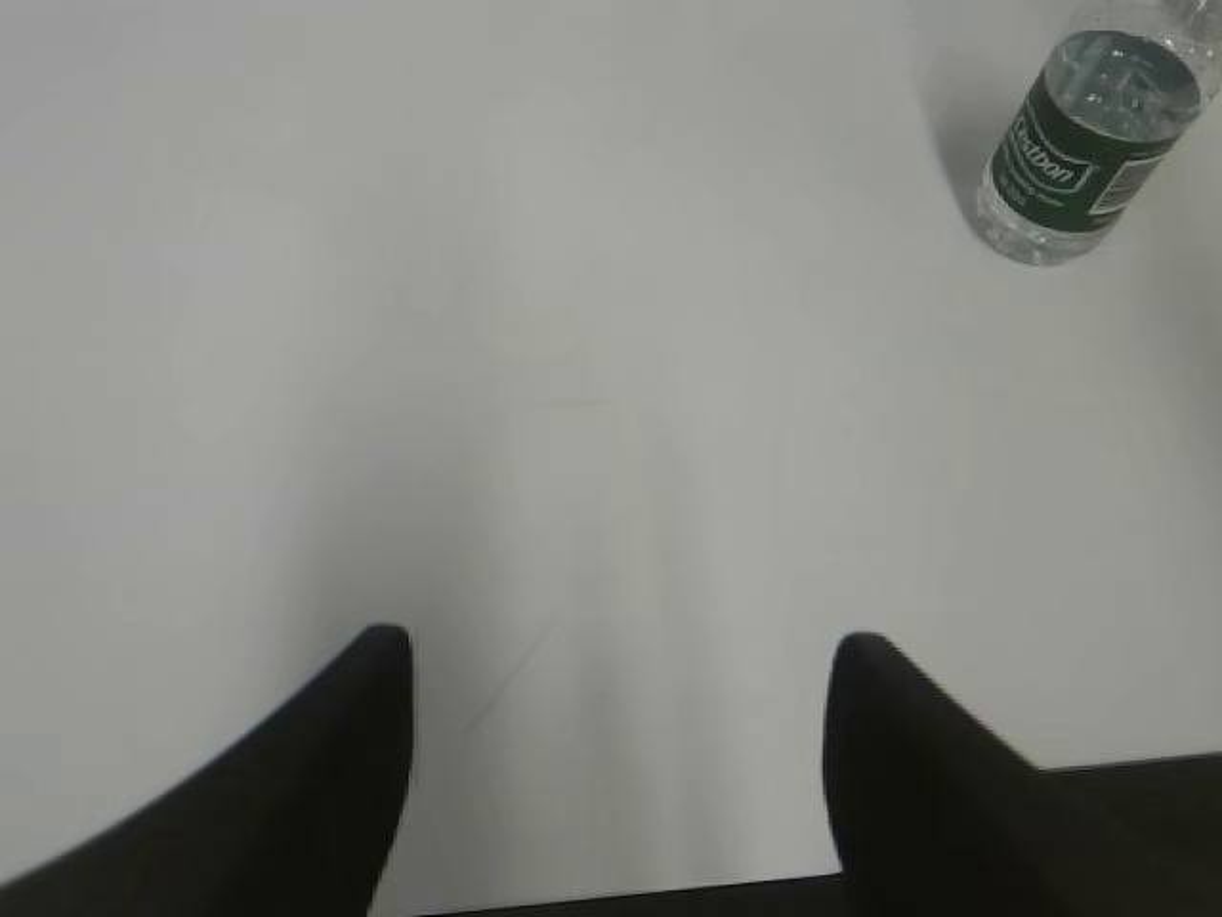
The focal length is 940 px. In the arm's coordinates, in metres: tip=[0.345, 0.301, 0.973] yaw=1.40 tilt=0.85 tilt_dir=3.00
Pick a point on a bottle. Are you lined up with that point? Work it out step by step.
Bottle: at (1121, 86)
Spot straight below the gripper: (639, 828)
Gap right in the picture ~ 0.186 m
Gap up in the picture ~ 0.256 m
Picture right, in the arm's axes = (cos(yaw), sin(yaw)) = (cos(1.40), sin(1.40)) = (0.170, 0.985)
Picture up, in the arm's axes = (-sin(yaw), cos(yaw)) = (-0.985, 0.170)
Move = gap right * picture right + gap up * picture up = 0.186 * (0.170, 0.985) + 0.256 * (-0.985, 0.170) = (-0.221, 0.227) m
Goal = tip + move = (0.345, 0.301) + (-0.221, 0.227) = (0.124, 0.528) m
Distance to move = sqrt((-0.221)**2 + 0.227**2) = 0.317 m
Lined up (within 0.02 m)? 0.317 >= 0.02, so no
